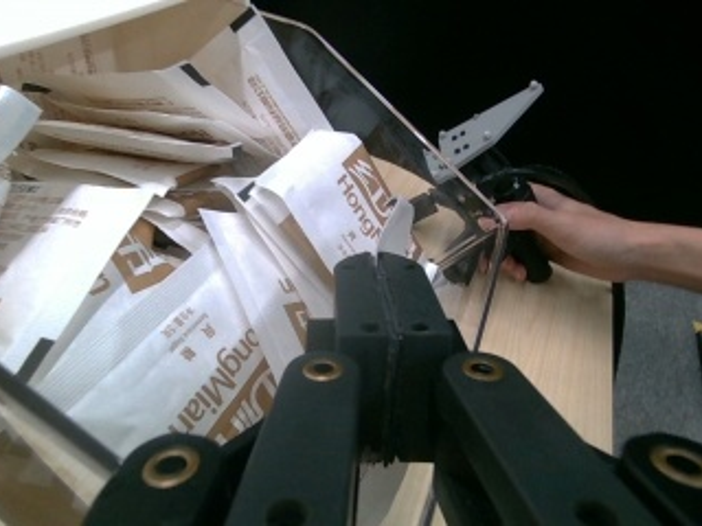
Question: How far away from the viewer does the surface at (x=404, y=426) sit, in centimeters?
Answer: 8.4

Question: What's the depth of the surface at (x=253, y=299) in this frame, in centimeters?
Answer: 11.8

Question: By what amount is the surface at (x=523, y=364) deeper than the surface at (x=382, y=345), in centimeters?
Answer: 30.2

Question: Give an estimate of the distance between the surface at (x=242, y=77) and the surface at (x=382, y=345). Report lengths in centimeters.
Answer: 11.6

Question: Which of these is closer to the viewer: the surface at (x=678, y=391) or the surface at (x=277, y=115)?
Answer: surface at (x=277, y=115)

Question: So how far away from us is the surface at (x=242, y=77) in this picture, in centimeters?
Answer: 15.8

